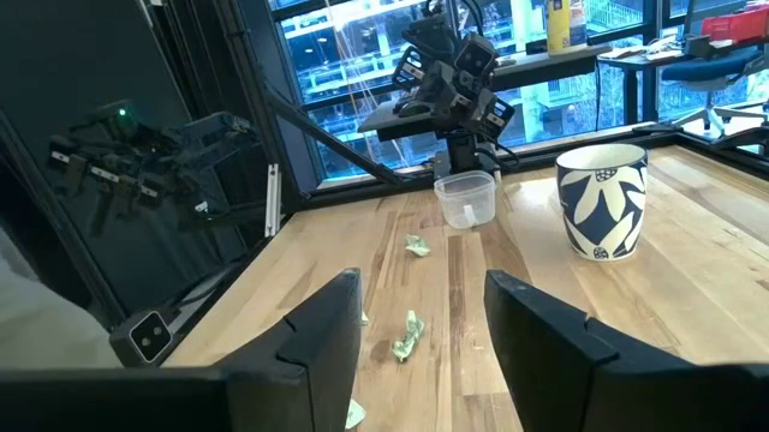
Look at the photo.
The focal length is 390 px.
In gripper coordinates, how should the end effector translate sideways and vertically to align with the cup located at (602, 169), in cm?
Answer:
19.1 centimetres right and 3.1 centimetres down
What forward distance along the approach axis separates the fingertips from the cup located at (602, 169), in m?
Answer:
0.263 metres
